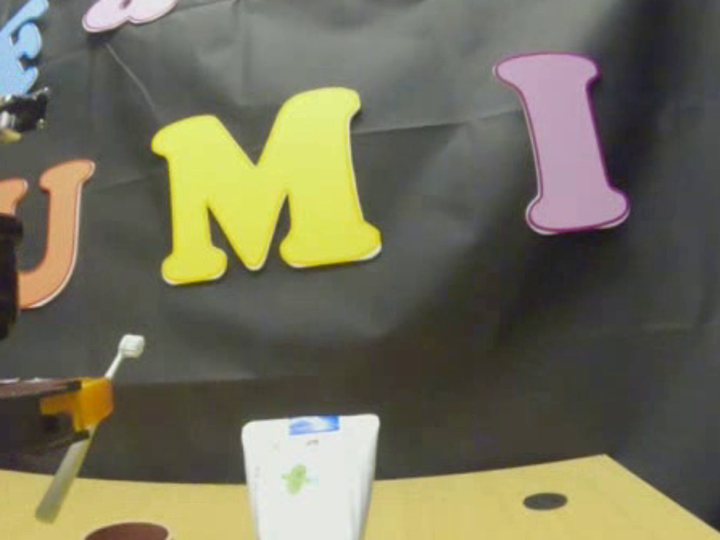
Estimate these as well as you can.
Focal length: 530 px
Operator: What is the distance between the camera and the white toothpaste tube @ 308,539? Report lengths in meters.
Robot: approximately 0.122 m
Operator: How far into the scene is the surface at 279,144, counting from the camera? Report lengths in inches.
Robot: approximately 32.1 in
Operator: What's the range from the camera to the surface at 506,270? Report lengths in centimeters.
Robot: approximately 72.2 cm
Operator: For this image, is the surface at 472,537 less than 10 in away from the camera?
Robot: no
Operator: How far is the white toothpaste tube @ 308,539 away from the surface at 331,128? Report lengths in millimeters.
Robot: approximately 758 mm
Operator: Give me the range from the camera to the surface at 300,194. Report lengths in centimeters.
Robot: approximately 80.1 cm
